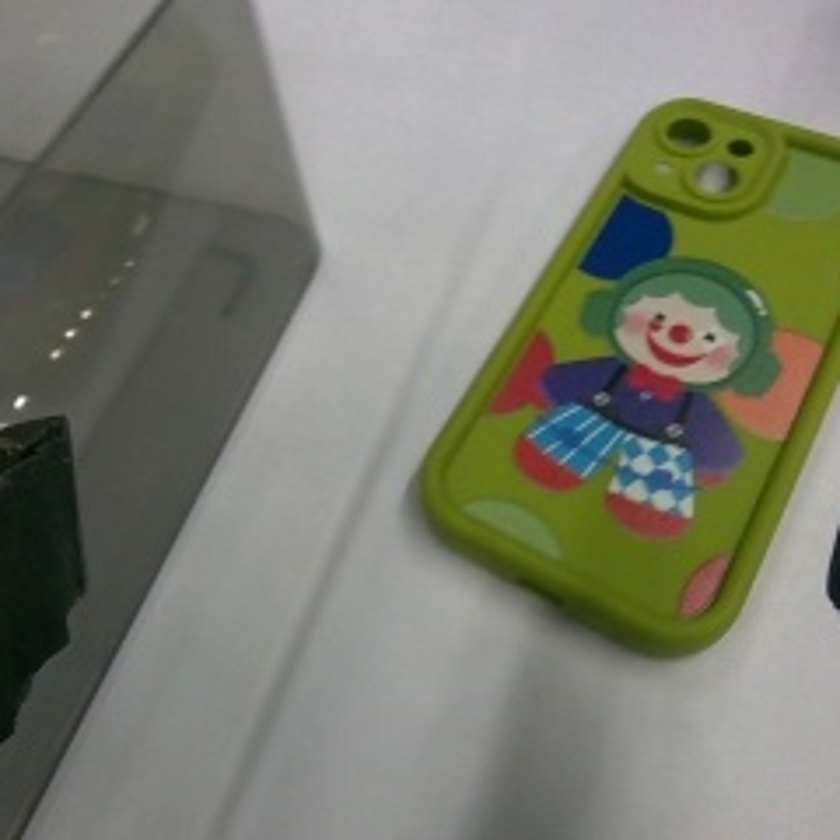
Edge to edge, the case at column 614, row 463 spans 7.5 centimetres.
